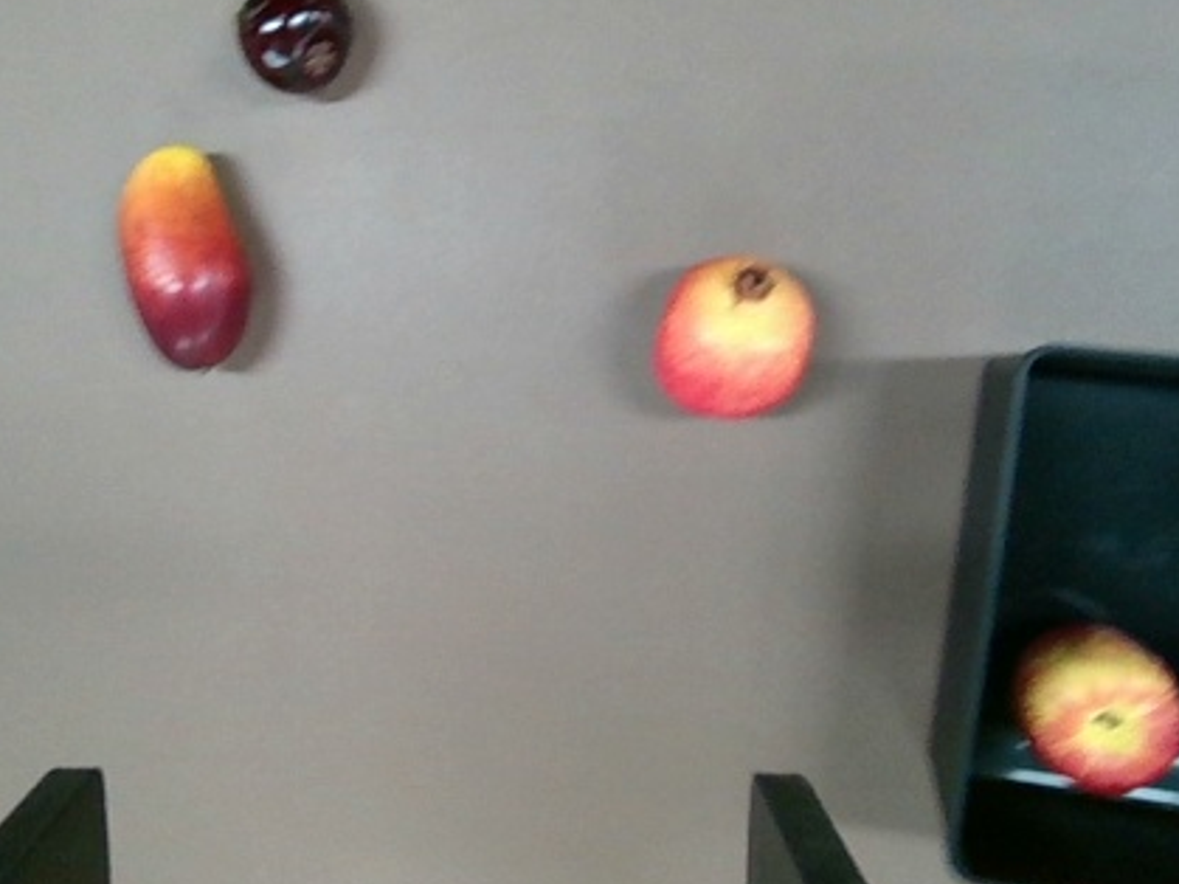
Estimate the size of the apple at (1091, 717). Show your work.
Real span ≈ 7.1 cm
Edge pixels: (1045, 764), (1154, 654)
Span in the image = √((1154 − 1045)² + (764 − 654)²) = 155 px
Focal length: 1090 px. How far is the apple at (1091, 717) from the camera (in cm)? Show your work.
Depth = focal length × real span / span in the image = 1090 × 7.1 / 155 = 49.9 cm
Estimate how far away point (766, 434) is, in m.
0.57
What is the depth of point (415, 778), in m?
0.64
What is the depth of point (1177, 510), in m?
0.54
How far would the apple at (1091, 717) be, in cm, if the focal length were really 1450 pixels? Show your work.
Depth = focal length × real span / span in the image = 1450 × 7.1 / 155 = 66.4 cm
